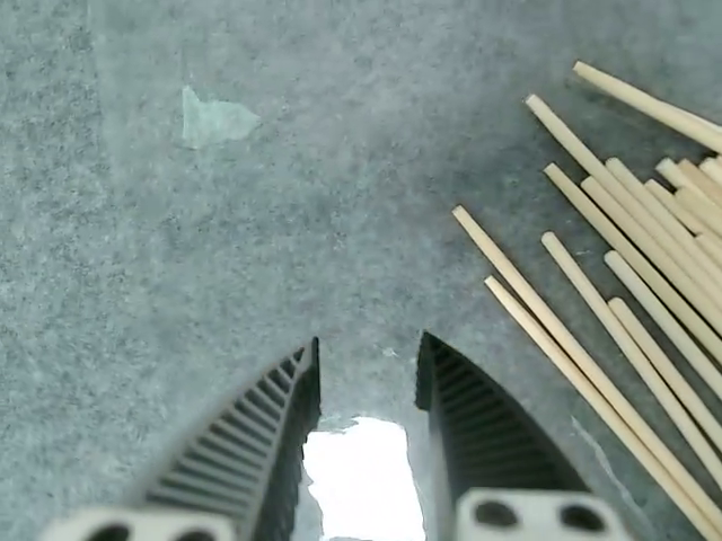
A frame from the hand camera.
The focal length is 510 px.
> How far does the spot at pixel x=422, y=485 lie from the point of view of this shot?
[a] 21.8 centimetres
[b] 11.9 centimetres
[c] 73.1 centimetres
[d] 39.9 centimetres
a
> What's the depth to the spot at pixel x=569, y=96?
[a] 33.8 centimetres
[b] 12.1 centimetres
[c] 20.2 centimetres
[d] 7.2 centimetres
c
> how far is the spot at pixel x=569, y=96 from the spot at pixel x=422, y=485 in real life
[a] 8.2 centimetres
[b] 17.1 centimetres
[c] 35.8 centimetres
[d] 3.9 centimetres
b
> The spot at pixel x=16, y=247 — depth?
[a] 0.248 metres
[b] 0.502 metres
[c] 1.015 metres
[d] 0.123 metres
a
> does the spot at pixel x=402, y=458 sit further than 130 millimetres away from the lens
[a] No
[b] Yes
b
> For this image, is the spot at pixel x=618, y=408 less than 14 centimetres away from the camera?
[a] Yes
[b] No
b
